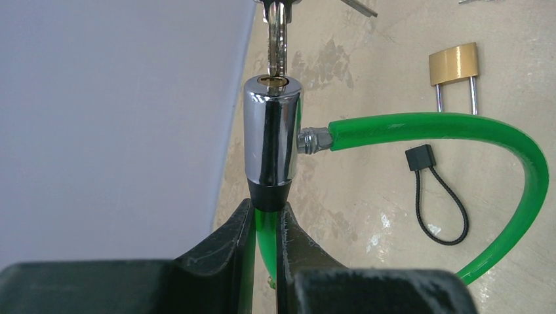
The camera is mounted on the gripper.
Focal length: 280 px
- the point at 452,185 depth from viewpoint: 377 millimeters
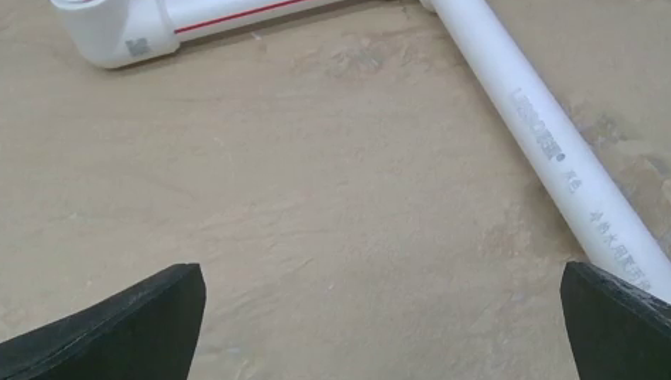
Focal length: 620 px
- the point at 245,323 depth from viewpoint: 250 millimeters
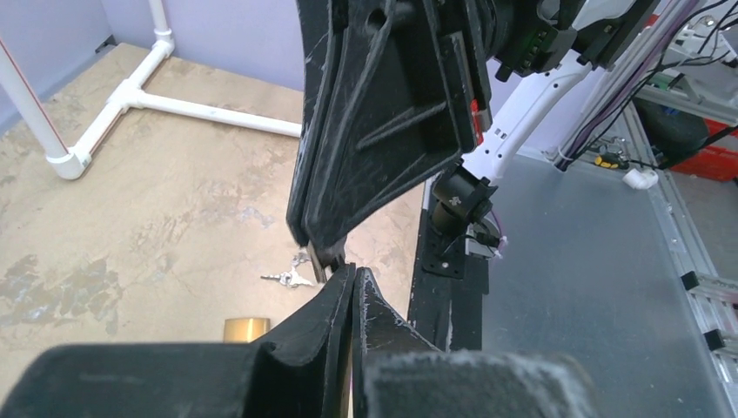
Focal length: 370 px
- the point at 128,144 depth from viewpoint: 639 millimeters
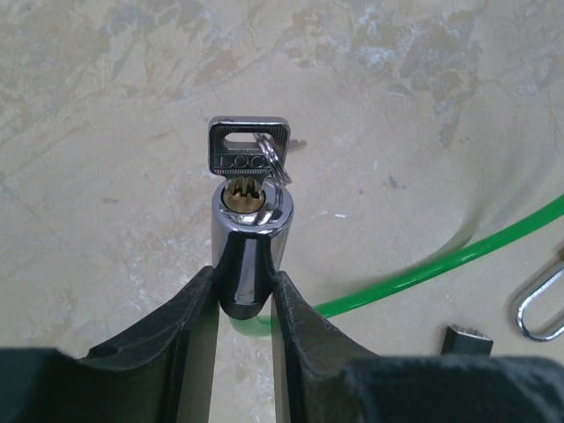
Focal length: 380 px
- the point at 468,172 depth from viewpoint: 330 millimeters
